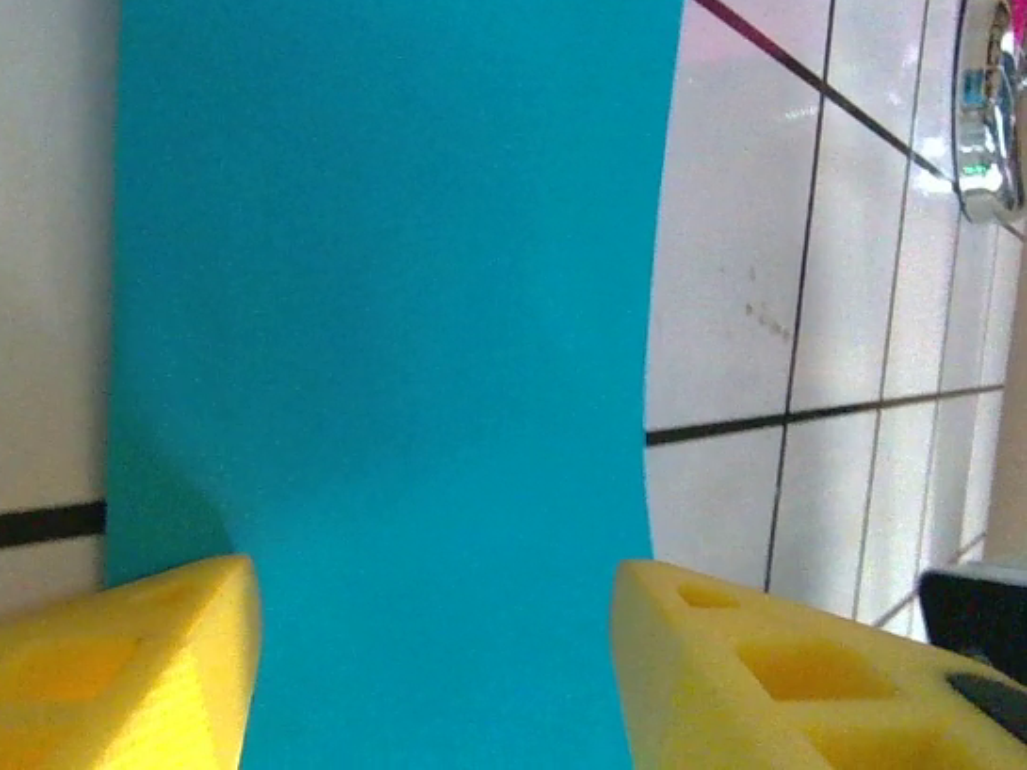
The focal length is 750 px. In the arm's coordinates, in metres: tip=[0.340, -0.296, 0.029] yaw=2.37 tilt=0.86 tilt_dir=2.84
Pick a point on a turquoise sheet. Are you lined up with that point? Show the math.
Turquoise sheet: at (396, 81)
Where the gripper would land if lowered vertically: (342, 553)
Gap right in the image ≈ 0.010 m
Gap up in the image ≈ 0.067 m
Image right, in the arm's axes = (cos(yaw), sin(yaw)) = (cos(2.37), sin(2.37)) = (-0.717, 0.697)
Image up, in the arm's axes = (-sin(yaw), cos(yaw)) = (-0.697, -0.717)
Move = gap right * image right + gap up * image up = 0.010 * (-0.717, 0.697) + 0.067 * (-0.697, -0.717) = (-0.054, -0.041) m
Goal = tip + move = (0.340, -0.296) + (-0.054, -0.041) = (0.286, -0.337) m
Length of the move = sqrt((-0.054)^2 + (-0.041)^2) = 0.068 m
Lined up (within 0.02 m)? 0.068 >= 0.02, so no
